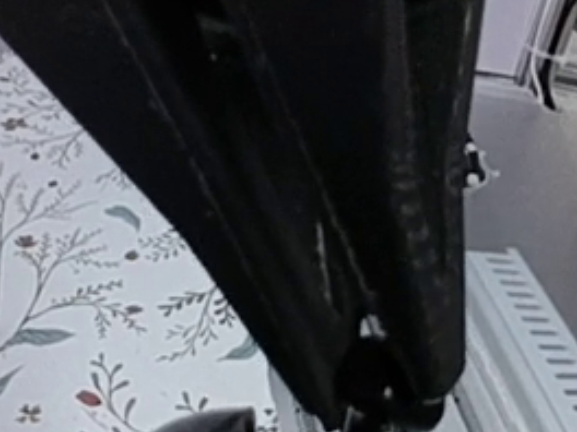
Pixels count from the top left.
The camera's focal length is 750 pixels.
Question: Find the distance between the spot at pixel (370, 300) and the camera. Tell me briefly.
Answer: Looks like 9.2 cm.

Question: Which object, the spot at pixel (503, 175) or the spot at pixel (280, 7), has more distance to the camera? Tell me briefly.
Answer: The spot at pixel (503, 175) is further away.

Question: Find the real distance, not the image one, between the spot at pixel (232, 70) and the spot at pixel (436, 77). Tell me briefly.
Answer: ~3.6 cm

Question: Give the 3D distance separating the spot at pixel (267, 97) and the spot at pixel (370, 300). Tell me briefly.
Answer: Roughly 2.8 cm in a straight line.

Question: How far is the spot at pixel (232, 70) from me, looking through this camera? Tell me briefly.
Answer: About 8.9 cm from the camera.

